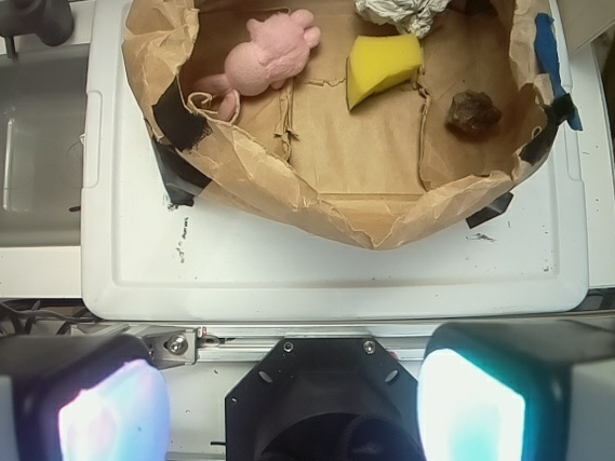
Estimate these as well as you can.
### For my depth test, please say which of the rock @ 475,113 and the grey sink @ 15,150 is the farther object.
the grey sink

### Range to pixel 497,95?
28.4 centimetres

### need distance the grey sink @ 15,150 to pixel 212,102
27.1 centimetres

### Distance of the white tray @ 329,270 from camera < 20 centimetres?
nope

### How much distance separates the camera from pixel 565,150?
29.9 centimetres

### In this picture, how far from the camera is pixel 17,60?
30.7 centimetres

